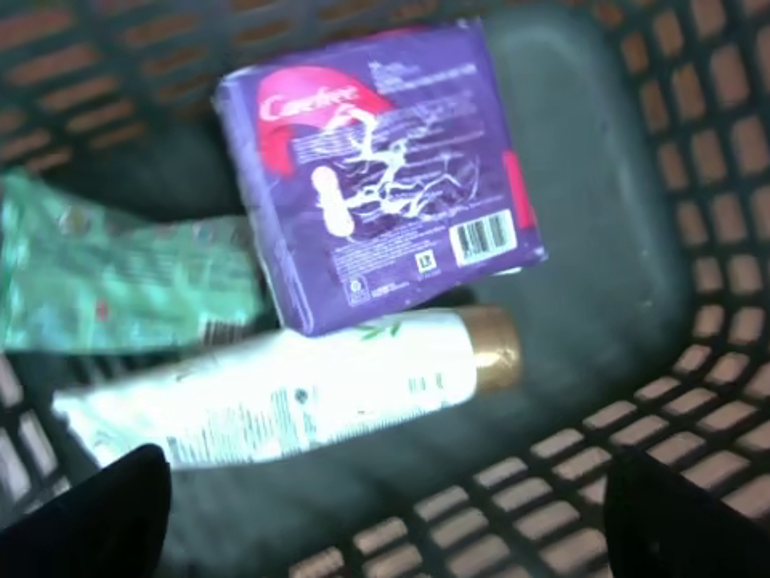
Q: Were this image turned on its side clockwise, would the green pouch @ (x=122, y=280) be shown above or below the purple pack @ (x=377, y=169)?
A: Above
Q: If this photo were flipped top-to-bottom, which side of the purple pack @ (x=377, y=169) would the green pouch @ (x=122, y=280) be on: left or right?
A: Left
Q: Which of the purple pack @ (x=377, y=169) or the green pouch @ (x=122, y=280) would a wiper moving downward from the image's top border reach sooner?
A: The purple pack
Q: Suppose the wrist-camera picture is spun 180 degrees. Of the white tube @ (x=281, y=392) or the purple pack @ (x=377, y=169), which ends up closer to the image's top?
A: The white tube
